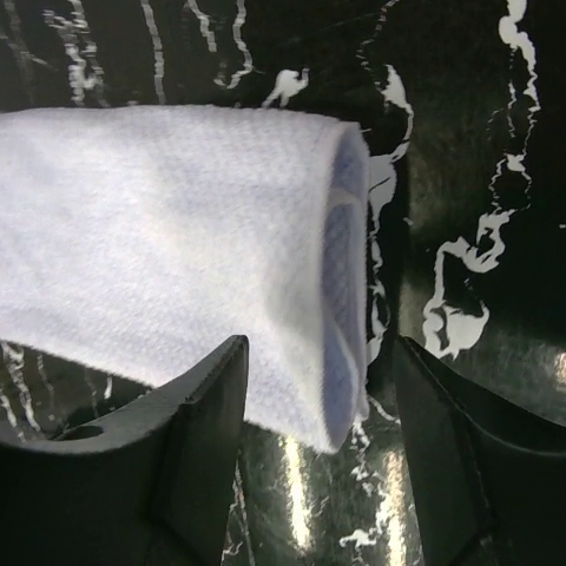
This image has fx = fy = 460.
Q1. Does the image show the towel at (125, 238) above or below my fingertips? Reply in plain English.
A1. The towel at (125, 238) appears above the fingertips in the image.

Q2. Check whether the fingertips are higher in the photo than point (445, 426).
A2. Yes.

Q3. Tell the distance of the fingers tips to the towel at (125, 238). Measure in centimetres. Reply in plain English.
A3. 11 cm, roughly.

